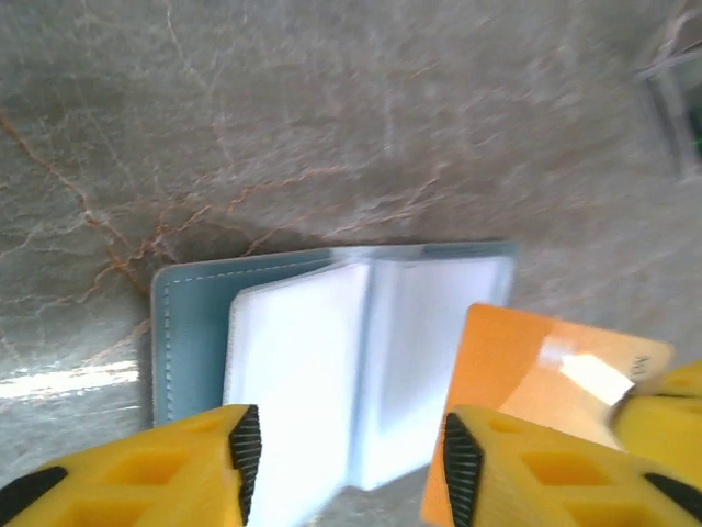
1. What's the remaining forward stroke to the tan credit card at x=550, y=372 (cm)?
2.8 cm in the pointing direction.
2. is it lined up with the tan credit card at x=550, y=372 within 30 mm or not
no
